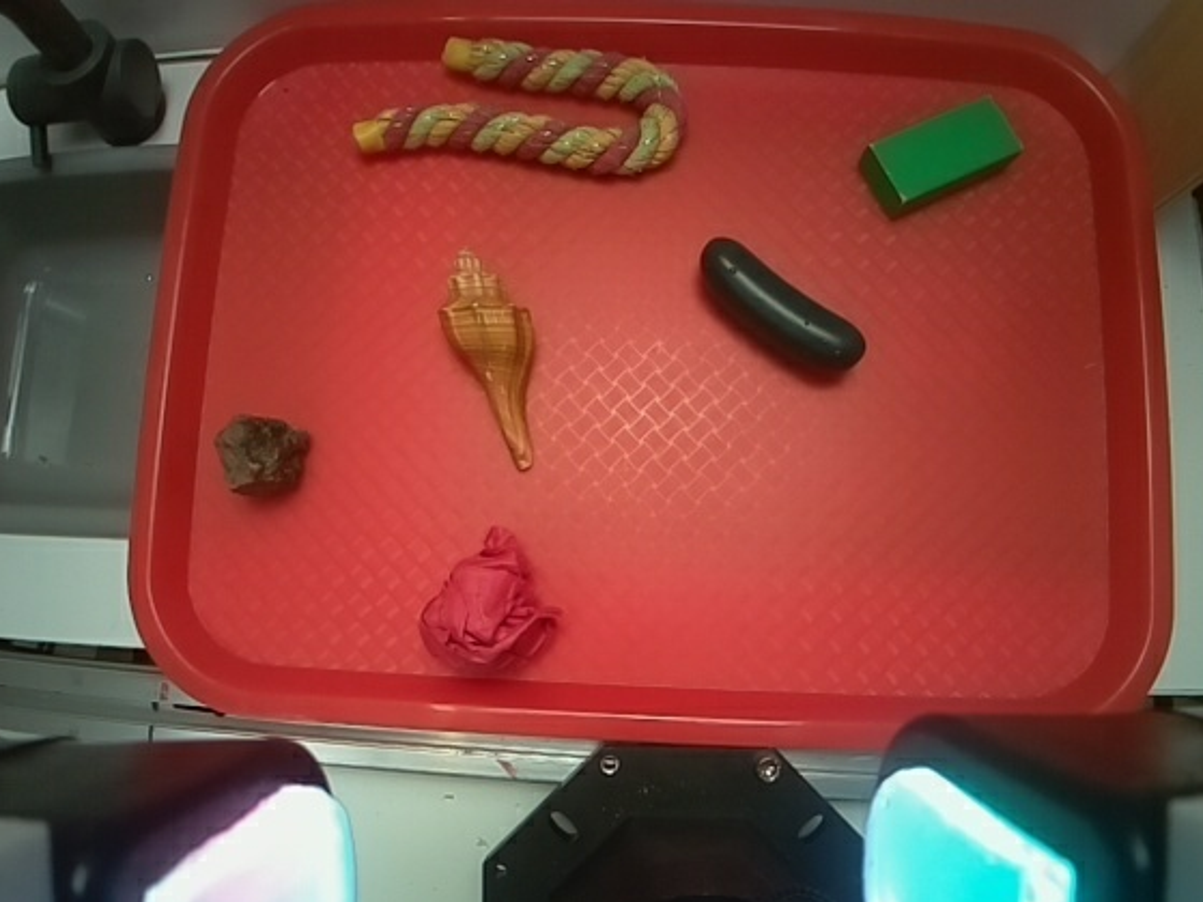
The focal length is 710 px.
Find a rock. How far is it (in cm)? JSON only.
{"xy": [265, 453], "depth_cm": 27.2}
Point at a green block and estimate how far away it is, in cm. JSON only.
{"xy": [941, 158], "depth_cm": 28.9}
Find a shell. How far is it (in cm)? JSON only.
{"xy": [493, 351], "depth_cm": 27.6}
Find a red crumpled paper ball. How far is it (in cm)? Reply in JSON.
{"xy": [487, 605], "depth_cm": 24.9}
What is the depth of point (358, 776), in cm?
29.1
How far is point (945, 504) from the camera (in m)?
0.29
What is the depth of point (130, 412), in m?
0.31
